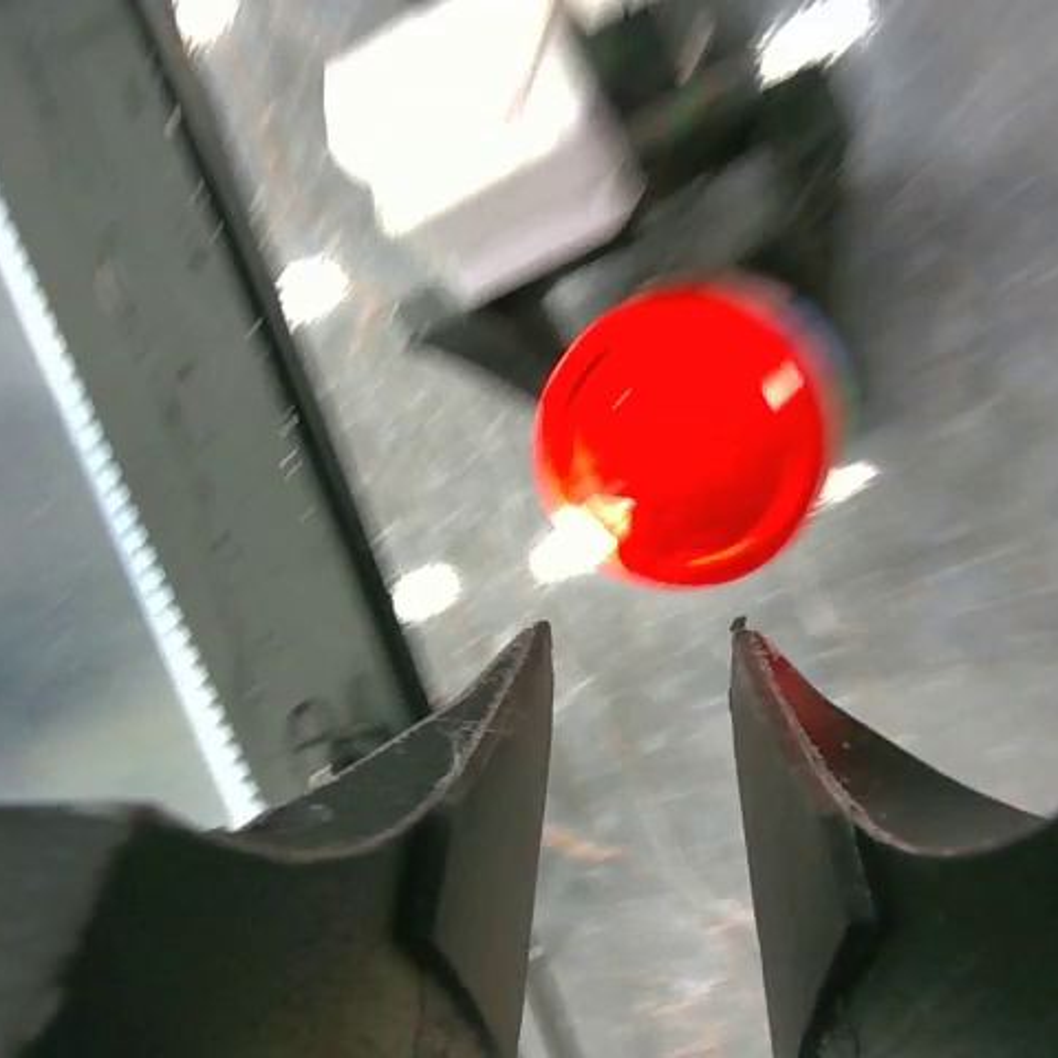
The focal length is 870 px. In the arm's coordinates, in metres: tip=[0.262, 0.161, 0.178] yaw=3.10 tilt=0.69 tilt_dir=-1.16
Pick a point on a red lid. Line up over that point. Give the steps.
Red lid: at (684, 428)
Spot straight below the gripper: (702, 585)
Offset right in the image ≈ -0.004 m
Offset up in the image ≈ 0.034 m
Image right, in the arm's axes = (cos(yaw), sin(yaw)) = (cos(3.10), sin(3.10)) = (-0.999, 0.042)
Image up, in the arm's axes = (-sin(yaw), cos(yaw)) = (-0.042, -0.999)
Move = offset right × image right + offset up × image up = -0.004 × (-0.999, 0.042) + 0.034 × (-0.042, -0.999) = (0.003, -0.034) m
Goal = tip + move = (0.262, 0.161) + (0.003, -0.034) = (0.265, 0.127) m
Distance to move = √(0.003² + (-0.034)²) = 0.034 m
Lined up to begin with (within 0.02 m)? 0.034 ≥ 0.02, so no
